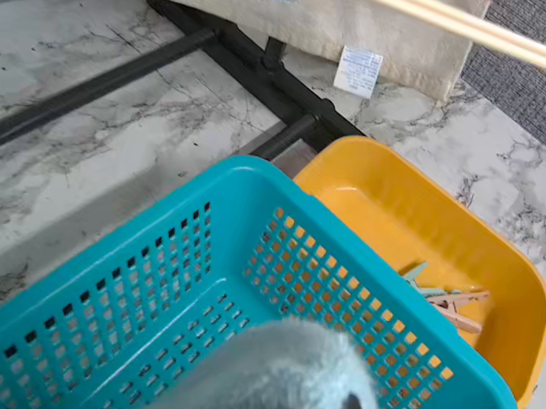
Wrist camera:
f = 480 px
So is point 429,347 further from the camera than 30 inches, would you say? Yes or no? No.
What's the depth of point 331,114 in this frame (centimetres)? 50.1 centimetres.
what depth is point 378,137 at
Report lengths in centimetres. 56.1 centimetres.
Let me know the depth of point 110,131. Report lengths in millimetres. 462 millimetres.
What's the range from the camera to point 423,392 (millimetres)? 345 millimetres.
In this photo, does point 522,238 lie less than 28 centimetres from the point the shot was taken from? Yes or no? No.
